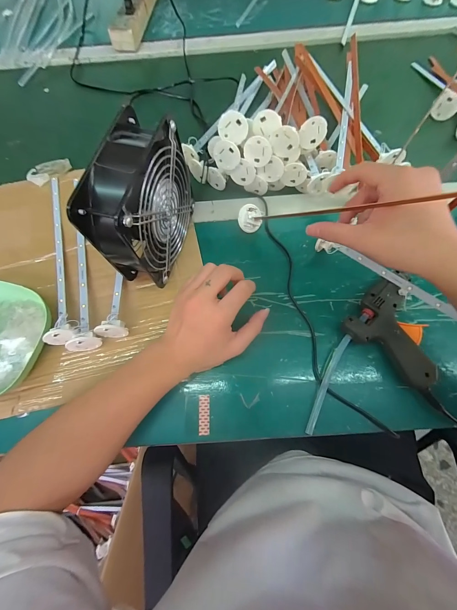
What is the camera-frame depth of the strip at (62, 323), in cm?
37.0
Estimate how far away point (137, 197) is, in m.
0.286
